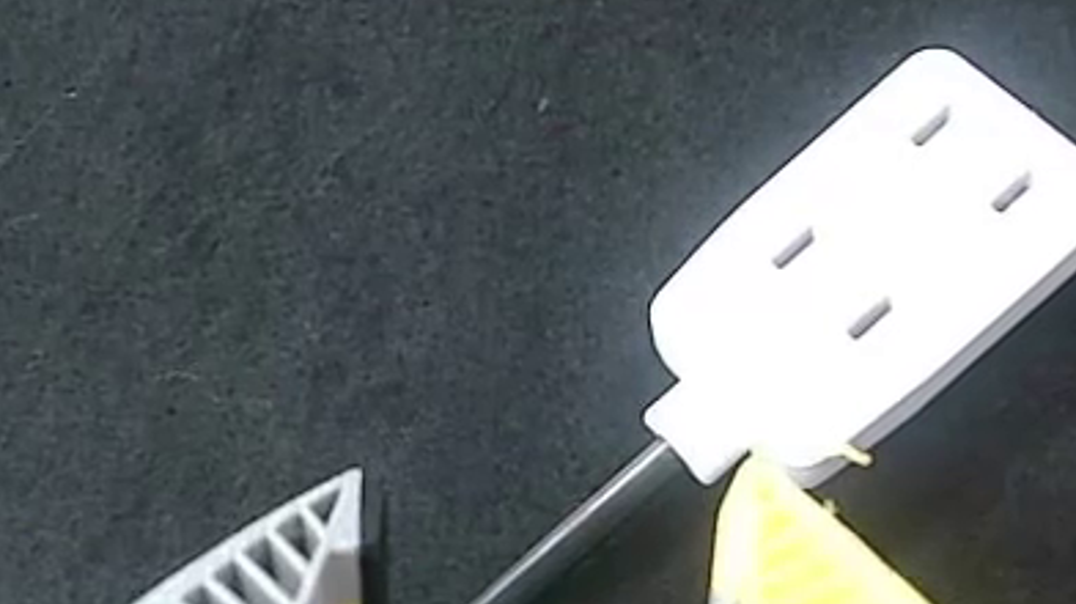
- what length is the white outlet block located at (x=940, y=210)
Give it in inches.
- It measures roughly 2.2 inches.
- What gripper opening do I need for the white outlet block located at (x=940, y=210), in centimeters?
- 3.0 centimeters, roughly.
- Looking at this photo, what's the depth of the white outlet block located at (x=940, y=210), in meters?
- It's roughly 0.142 meters from the lens.
